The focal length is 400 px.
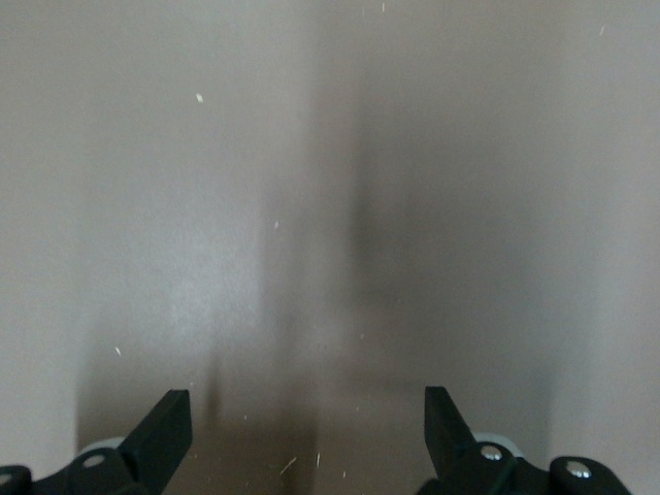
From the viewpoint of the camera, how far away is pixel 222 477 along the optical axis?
292 mm

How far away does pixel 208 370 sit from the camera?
28.6 cm

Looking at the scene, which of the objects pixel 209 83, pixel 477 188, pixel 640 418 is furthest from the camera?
pixel 640 418

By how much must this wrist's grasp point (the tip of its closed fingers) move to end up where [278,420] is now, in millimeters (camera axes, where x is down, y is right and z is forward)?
(62, -30, 129)

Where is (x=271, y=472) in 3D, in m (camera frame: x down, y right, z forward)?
(0.164, -0.046, 0.295)

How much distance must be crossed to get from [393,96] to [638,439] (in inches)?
13.08

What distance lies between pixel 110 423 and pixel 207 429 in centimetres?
6.8

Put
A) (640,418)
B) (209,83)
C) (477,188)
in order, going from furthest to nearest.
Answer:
(640,418) → (477,188) → (209,83)

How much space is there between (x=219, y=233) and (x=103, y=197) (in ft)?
0.268

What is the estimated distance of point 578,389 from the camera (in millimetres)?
311

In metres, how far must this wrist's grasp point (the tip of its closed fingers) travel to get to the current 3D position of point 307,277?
0.132

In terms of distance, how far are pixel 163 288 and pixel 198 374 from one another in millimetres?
67

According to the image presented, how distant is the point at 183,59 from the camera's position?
271mm

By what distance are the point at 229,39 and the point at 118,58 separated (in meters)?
0.076

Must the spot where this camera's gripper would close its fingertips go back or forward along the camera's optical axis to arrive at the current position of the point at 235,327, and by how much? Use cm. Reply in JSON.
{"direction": "forward", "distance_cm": 12.2}

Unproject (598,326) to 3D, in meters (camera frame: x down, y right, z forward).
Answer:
(0.058, 0.207, 0.310)

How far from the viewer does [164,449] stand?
12.8 cm

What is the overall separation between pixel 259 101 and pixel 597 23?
0.257 meters

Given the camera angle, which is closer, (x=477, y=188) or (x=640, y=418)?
(x=477, y=188)

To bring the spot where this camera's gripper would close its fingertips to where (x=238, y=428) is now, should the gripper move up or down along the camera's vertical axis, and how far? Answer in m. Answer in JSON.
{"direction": "down", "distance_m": 0.067}

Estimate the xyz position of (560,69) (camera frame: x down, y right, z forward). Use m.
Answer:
(-0.136, 0.169, 0.294)

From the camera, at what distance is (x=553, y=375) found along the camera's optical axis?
30.9 centimetres

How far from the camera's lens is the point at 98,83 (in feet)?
0.877

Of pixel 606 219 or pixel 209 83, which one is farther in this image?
pixel 606 219

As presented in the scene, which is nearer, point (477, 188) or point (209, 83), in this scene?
point (209, 83)

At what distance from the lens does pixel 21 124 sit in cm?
26.5

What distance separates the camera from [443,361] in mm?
301
